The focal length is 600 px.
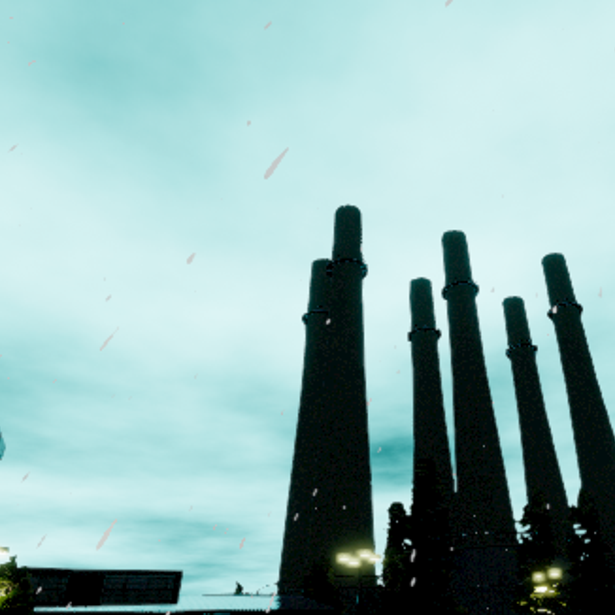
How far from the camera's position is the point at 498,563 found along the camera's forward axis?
169 ft

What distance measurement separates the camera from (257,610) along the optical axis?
3929 cm

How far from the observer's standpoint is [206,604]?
4252cm

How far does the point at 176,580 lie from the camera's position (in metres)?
42.3
